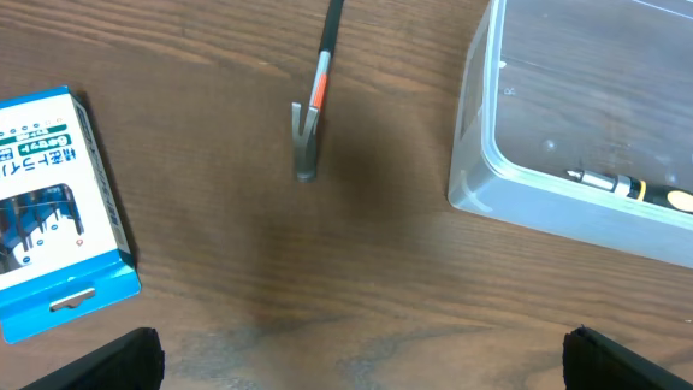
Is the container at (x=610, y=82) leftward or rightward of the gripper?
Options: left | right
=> right
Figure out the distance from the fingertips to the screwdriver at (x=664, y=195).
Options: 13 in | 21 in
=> 13 in
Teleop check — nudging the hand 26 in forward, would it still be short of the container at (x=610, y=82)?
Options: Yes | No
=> No
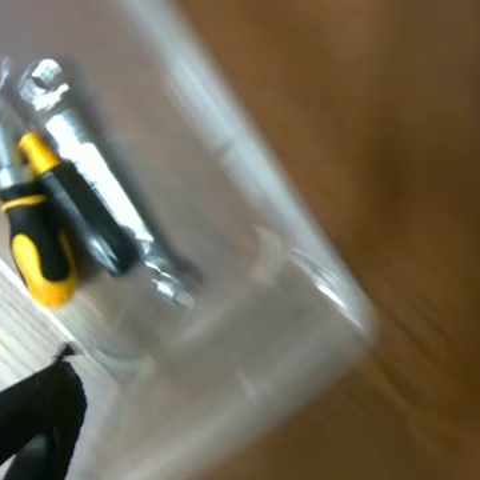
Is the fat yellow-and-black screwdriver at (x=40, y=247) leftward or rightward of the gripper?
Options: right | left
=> left
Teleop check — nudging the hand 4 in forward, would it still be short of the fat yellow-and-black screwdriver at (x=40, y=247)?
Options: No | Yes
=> Yes
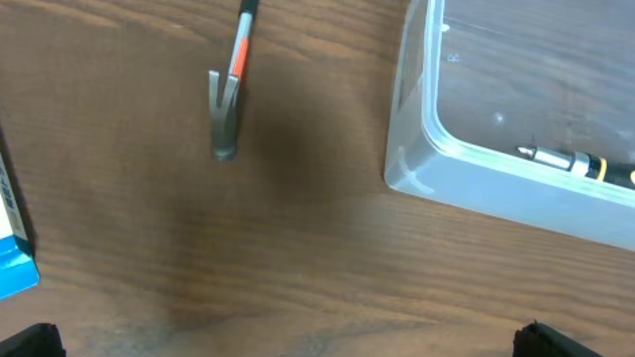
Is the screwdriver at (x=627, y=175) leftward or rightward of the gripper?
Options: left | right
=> right
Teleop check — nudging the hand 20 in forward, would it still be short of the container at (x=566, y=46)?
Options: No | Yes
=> No
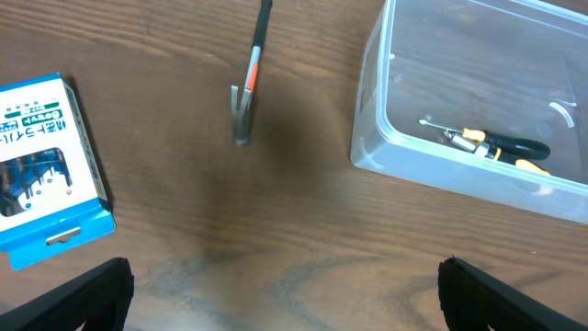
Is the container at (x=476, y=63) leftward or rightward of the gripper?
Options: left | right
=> right
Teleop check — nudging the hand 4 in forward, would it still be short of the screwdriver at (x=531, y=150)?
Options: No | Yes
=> Yes
